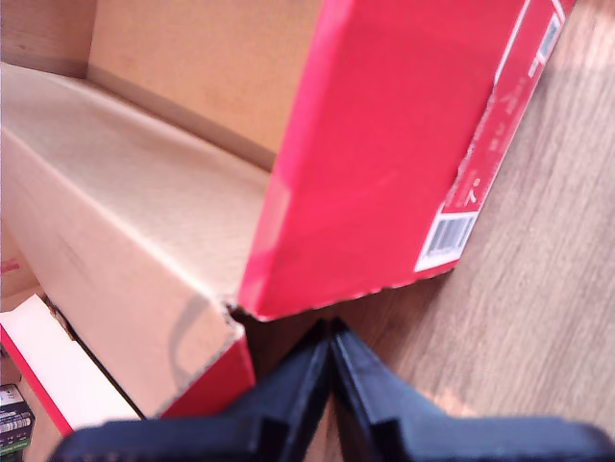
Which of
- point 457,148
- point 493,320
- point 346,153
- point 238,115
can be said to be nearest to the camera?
point 346,153

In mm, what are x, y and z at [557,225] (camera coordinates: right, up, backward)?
(83, 5, -152)

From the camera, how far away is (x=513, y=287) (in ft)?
0.527

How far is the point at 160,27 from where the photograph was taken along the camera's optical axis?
11.32 inches

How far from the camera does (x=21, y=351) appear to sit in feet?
1.074

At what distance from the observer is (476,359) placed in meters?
0.169

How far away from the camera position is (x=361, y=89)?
78 millimetres

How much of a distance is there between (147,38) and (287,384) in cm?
28.7

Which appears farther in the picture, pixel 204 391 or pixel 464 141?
pixel 464 141

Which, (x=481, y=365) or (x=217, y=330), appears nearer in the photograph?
(x=217, y=330)

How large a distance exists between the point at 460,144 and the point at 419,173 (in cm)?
2.1

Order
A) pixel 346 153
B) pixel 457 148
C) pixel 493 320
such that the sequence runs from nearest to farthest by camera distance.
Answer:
1. pixel 346 153
2. pixel 457 148
3. pixel 493 320

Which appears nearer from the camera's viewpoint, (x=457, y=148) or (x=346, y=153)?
(x=346, y=153)

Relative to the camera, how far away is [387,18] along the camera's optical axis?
0.075 meters

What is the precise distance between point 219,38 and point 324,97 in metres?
0.212

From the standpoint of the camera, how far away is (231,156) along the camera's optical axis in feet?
0.792

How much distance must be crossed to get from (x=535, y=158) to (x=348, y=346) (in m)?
0.101

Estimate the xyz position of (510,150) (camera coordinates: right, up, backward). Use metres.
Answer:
(0.071, 0.033, -0.161)

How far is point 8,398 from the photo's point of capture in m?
0.410

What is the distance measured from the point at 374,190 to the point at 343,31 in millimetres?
36

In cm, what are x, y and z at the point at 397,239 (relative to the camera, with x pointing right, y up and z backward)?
(2.1, 0.0, -11.6)

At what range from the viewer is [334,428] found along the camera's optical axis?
0.208 metres

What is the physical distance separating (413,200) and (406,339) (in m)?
0.091
